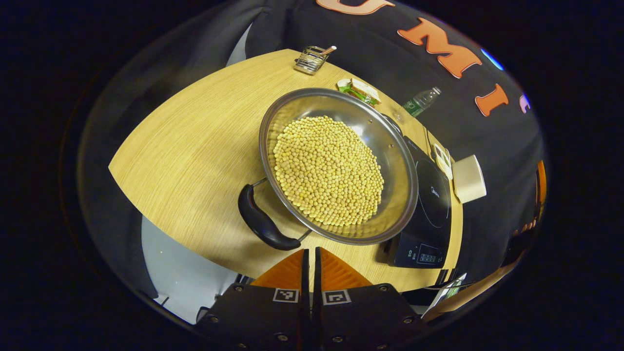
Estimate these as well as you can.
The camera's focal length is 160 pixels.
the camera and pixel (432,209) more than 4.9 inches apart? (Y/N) Y.
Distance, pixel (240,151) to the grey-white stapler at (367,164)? No grey-white stapler in view.
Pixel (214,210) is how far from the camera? 6.3 inches.
